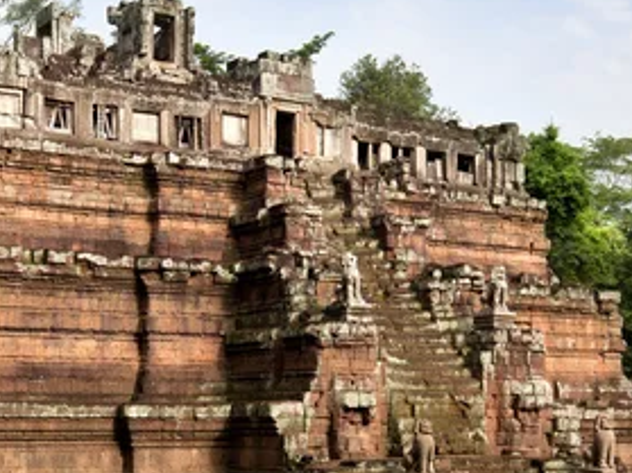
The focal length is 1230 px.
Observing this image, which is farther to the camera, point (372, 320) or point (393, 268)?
point (393, 268)

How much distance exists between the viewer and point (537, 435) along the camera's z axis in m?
25.2

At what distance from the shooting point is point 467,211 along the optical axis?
32.9 metres

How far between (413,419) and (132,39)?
14025mm

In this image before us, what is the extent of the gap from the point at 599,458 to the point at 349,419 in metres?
5.11

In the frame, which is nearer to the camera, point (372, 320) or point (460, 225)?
point (372, 320)

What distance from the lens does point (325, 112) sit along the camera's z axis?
3116cm

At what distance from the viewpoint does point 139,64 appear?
3163cm

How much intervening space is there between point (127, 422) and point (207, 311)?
3.62m

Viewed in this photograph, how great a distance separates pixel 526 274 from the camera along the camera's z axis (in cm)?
3209

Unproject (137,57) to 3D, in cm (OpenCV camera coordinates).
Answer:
(-462, -461, 3190)

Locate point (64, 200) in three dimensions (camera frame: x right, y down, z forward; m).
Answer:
(-5.33, -0.77, 25.94)

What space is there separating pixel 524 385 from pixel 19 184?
11.2 metres

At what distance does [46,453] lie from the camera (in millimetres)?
22074

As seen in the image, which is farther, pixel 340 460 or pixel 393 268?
pixel 393 268

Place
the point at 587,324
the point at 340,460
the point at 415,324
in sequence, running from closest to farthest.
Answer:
the point at 340,460 < the point at 415,324 < the point at 587,324

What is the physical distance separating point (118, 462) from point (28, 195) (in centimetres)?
624

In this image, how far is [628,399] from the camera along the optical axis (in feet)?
104

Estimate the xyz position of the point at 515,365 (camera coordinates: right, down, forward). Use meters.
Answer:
(4.09, 2.66, 25.55)

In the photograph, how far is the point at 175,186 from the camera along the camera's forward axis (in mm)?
26866

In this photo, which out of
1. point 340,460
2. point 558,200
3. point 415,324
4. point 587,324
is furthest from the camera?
point 558,200

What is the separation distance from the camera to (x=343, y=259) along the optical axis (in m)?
24.9

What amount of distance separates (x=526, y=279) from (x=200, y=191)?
9137 mm
